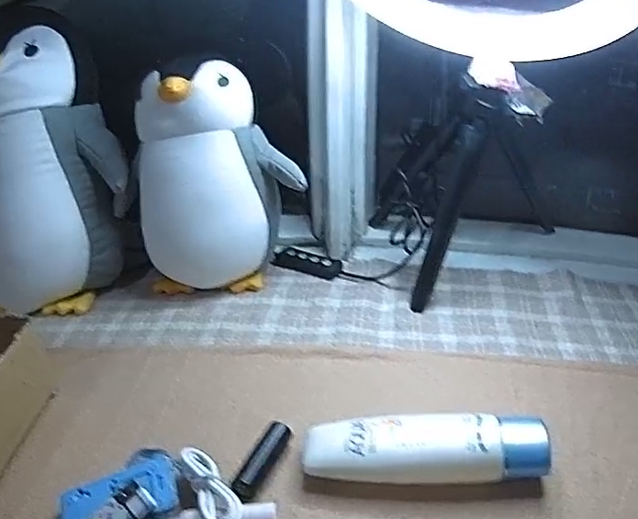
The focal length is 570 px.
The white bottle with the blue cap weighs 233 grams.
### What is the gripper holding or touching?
Nothing; no gripper is in view

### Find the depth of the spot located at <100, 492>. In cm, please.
29.4 centimetres

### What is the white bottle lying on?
The brown cardboard

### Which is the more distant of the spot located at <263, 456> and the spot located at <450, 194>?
the spot located at <450, 194>

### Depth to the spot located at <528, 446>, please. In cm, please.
29.0 centimetres

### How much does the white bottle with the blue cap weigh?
The white bottle with the blue cap weighs 233 grams.

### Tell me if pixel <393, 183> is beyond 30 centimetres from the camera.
yes

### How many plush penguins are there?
Two

